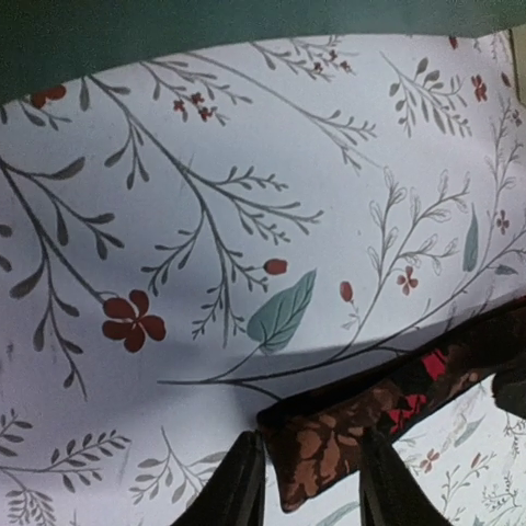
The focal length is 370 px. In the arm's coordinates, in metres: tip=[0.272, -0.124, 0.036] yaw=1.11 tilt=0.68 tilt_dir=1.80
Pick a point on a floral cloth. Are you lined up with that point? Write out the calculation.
Floral cloth: at (210, 232)
Going straight down, the gripper lands at: (282, 422)
Error right in the picture ≈ -0.016 m
Error up in the picture ≈ 0.059 m
Picture right, in the arm's axes = (cos(yaw), sin(yaw)) = (cos(1.11), sin(1.11)) = (0.445, 0.896)
Picture up, in the arm's axes = (-sin(yaw), cos(yaw)) = (-0.896, 0.445)
Move = error right · picture right + error up · picture up = -0.016 · (0.445, 0.896) + 0.059 · (-0.896, 0.445) = (-0.060, 0.012) m
New position = tip + move = (0.272, -0.124) + (-0.060, 0.012) = (0.212, -0.112) m
Length of the move = √((-0.060)² + 0.012²) = 0.061 m
Lined up (within 0.02 m)? 0.061 ≥ 0.02, so no
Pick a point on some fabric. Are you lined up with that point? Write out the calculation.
Fabric: at (312, 430)
Going straight down, the gripper lands at: (282, 422)
Error right in the picture ≈ 0.008 m
Error up in the picture ≈ -0.004 m
Picture right, in the arm's axes = (cos(yaw), sin(yaw)) = (cos(1.11), sin(1.11)) = (0.445, 0.896)
Picture up, in the arm's axes = (-sin(yaw), cos(yaw)) = (-0.896, 0.445)
Move = error right · picture right + error up · picture up = 0.008 · (0.445, 0.896) + (-0.004) · (-0.896, 0.445) = (0.007, 0.005) m
New position = tip + move = (0.272, -0.124) + (0.007, 0.005) = (0.279, -0.119) m
Length of the move = √(0.007² + 0.005²) = 0.009 m
Lined up (within 0.02 m)? 0.009 < 0.02, so yes
